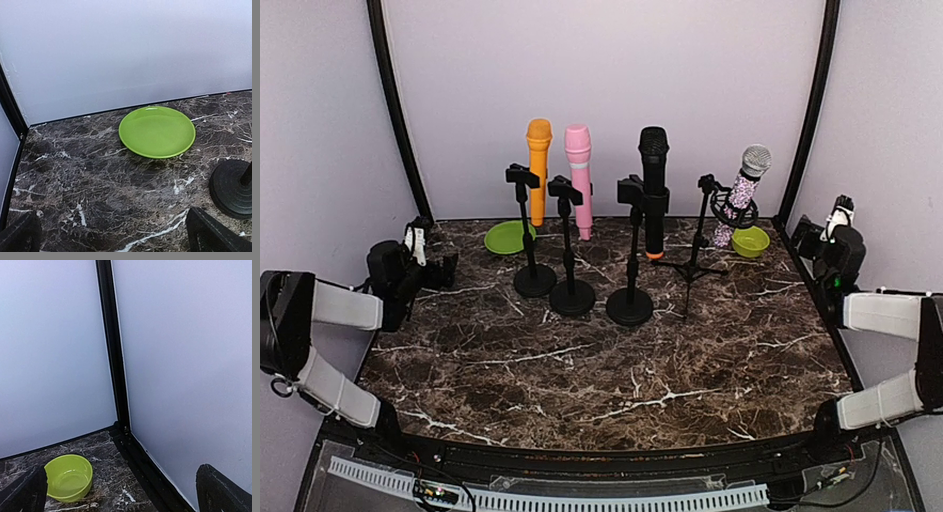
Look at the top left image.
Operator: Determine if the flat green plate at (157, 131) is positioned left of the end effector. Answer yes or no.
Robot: no
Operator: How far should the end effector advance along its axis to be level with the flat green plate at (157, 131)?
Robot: That'd be 10.1 in.
